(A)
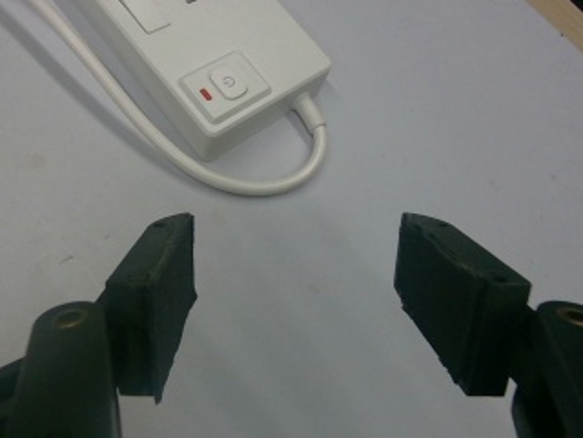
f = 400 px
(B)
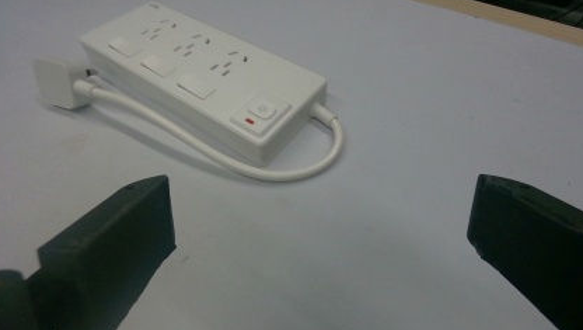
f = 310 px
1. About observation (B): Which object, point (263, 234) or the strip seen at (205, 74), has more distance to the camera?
the strip seen at (205, 74)
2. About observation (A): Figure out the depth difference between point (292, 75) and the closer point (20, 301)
4.9 centimeters
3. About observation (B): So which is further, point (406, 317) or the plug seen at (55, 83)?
the plug seen at (55, 83)
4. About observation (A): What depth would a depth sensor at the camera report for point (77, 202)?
17.5 centimeters
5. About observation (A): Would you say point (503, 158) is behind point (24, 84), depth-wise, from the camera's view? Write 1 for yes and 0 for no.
1
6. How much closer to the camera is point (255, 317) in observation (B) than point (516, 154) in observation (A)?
10.8 centimeters
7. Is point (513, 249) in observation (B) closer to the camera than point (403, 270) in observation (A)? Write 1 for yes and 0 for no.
1
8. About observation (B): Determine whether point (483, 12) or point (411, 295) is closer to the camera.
point (411, 295)
